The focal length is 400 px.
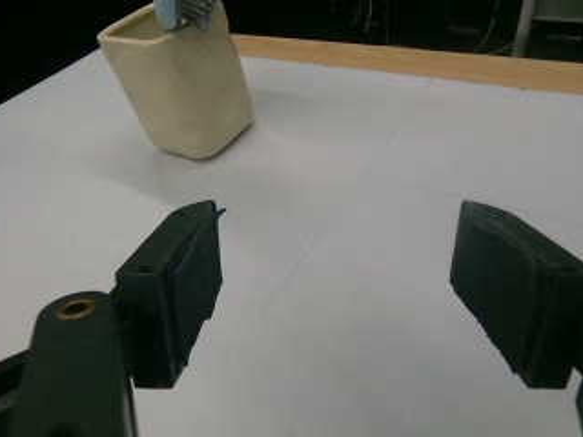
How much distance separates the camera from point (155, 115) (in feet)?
1.061

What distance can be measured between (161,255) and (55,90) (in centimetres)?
56.7

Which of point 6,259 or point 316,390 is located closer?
point 316,390

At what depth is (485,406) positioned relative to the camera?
0.173 m

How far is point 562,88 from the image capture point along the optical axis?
0.357m

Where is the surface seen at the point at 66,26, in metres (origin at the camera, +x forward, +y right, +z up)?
(0.865, -0.484, 0.415)

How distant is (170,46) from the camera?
0.277 meters

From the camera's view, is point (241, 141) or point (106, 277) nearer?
point (106, 277)

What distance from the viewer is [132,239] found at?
29.6 cm

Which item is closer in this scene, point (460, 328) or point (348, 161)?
point (460, 328)

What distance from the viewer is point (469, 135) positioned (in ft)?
1.003

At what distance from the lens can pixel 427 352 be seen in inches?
7.69

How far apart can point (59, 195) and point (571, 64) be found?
1.648 feet

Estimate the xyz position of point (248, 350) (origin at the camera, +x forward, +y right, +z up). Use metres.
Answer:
(0.216, -0.023, -0.072)

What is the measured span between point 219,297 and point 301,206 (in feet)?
0.287

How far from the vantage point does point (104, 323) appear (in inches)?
2.53

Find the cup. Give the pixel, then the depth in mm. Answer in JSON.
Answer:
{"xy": [179, 82], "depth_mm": 292}

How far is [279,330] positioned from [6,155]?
1.255 feet
